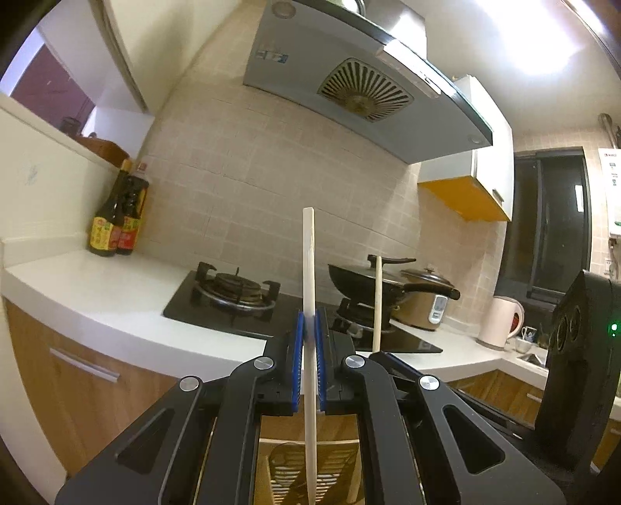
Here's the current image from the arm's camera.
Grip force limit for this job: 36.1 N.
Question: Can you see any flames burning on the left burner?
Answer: No, there are no flames visible on the left burner.

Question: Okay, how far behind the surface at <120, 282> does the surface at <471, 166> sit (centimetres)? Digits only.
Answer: 43.3

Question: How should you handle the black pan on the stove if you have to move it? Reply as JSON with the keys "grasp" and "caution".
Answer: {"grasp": "hold it firmly by its long handle and keep it level", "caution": "treat it as hot and avoid knocking the pot beside it"}

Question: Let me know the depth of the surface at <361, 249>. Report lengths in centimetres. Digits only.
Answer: 103.7

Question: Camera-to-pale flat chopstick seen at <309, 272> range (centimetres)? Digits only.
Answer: 13.9

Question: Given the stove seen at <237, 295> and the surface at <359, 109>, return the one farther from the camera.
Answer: surface at <359, 109>

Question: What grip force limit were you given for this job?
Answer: The grip force limit is 36.1 N.

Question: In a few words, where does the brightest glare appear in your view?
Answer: On the ceiling, upper right.

